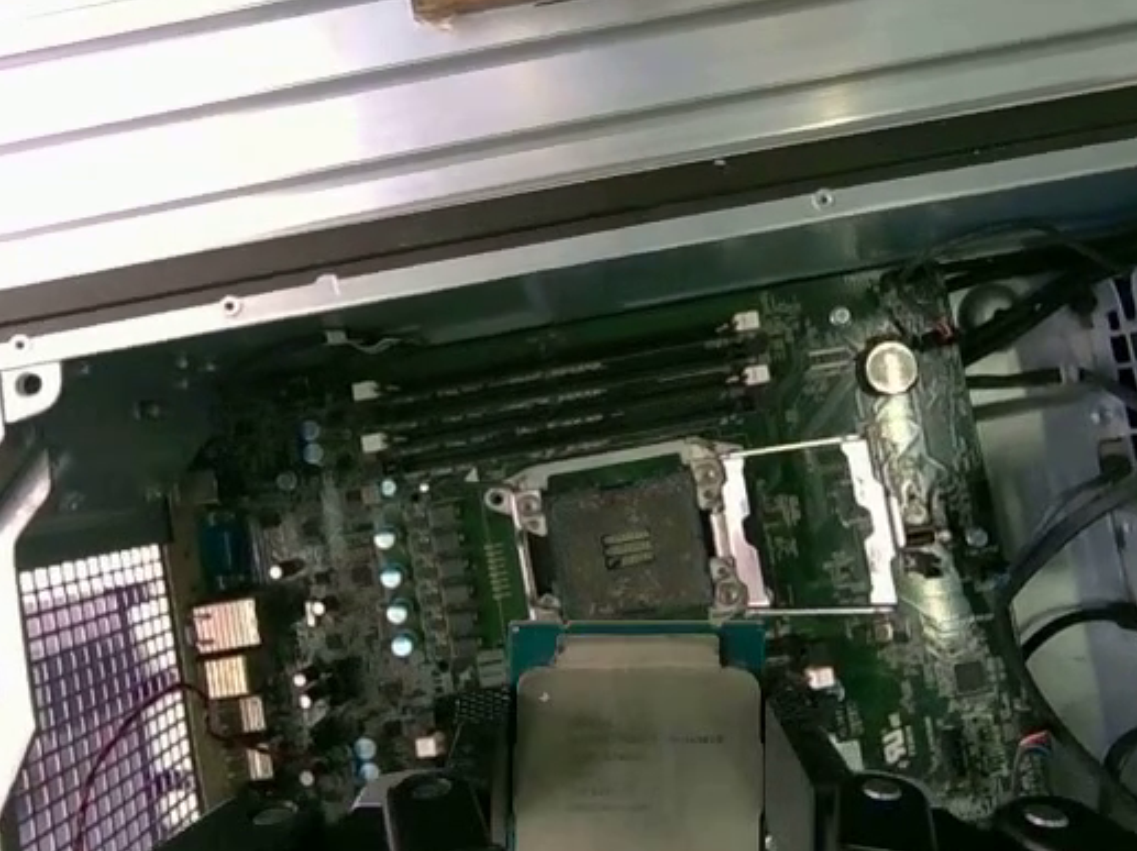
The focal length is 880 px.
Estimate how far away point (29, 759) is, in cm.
20.7
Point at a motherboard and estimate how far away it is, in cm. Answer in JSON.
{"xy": [744, 456], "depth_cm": 33.9}
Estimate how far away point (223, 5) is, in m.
0.383
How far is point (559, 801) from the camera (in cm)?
15.0
